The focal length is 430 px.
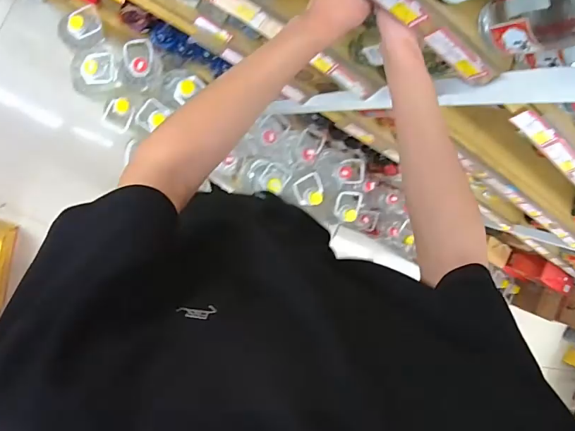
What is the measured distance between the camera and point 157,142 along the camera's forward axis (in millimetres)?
399

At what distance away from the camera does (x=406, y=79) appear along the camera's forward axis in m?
0.47

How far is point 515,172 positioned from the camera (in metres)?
0.93

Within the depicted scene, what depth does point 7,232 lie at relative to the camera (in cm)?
121.4

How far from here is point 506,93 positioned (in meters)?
0.49

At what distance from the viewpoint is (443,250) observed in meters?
0.46

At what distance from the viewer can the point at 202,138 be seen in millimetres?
417

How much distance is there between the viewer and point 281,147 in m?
1.41

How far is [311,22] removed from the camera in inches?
18.31
